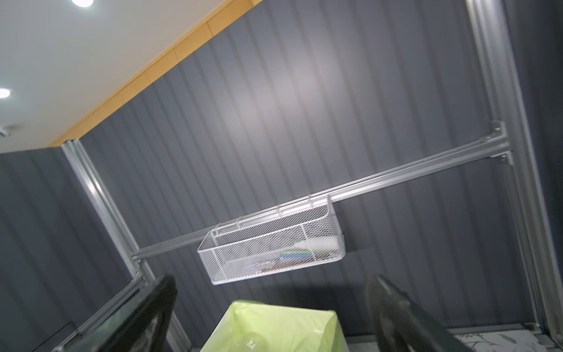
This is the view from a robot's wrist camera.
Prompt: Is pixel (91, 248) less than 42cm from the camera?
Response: No

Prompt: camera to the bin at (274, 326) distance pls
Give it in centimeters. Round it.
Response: About 47cm

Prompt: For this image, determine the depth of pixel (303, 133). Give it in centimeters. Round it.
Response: About 52cm

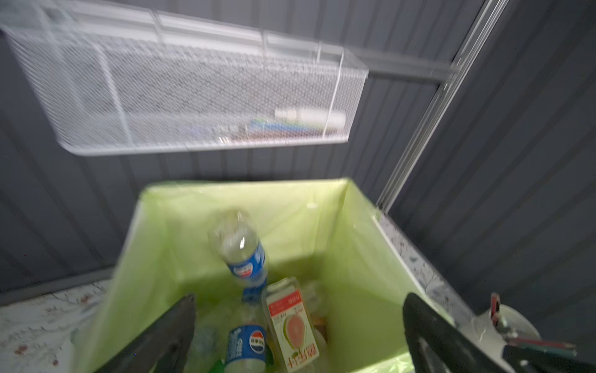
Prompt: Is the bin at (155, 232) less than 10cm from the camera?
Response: No

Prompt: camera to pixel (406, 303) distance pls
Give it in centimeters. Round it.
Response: About 9cm

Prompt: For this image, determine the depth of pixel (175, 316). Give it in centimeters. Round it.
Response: About 8cm

